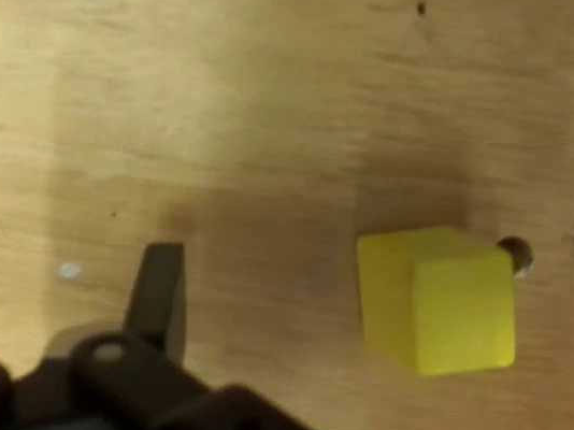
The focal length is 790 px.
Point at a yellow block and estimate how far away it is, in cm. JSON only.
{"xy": [441, 307], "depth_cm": 16.3}
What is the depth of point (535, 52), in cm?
16.6
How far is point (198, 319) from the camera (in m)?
0.190
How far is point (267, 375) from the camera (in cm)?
19.5
